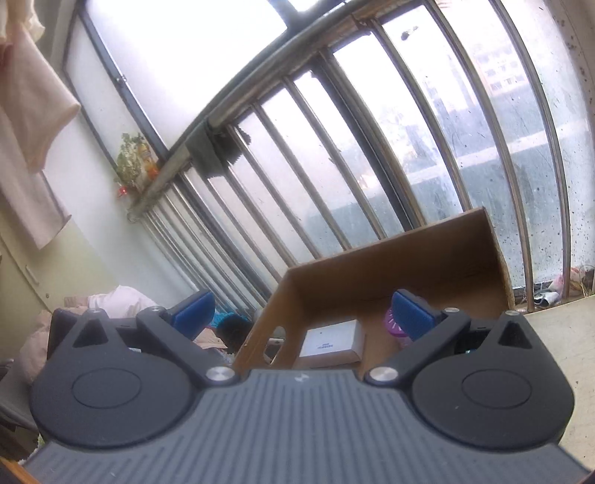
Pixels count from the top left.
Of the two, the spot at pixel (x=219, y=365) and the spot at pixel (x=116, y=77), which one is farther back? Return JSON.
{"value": "spot at pixel (x=116, y=77)"}
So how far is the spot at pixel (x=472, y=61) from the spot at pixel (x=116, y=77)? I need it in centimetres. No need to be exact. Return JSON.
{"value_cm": 151}
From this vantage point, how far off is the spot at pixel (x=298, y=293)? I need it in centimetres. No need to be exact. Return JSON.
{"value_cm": 59}
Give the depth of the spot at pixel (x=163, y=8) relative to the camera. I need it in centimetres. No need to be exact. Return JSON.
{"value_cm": 74}
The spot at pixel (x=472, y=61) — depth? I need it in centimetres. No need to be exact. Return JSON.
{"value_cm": 41}
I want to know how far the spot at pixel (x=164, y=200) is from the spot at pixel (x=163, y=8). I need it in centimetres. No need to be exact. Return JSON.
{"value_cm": 93}
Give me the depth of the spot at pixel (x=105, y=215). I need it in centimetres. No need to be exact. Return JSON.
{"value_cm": 147}
